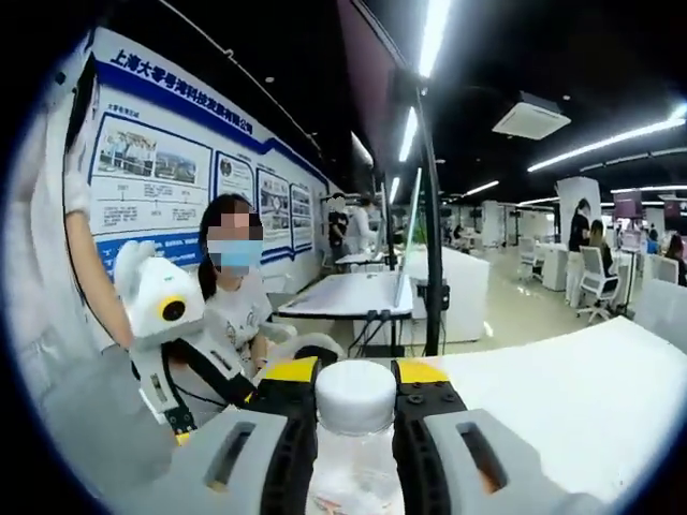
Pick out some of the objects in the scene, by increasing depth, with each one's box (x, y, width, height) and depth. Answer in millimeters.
1. white desk: [277, 271, 136, 49], 501 mm
2. blue face mask: [207, 239, 56, 31], 565 mm
3. white office chair: [518, 238, 19, 41], 3507 mm

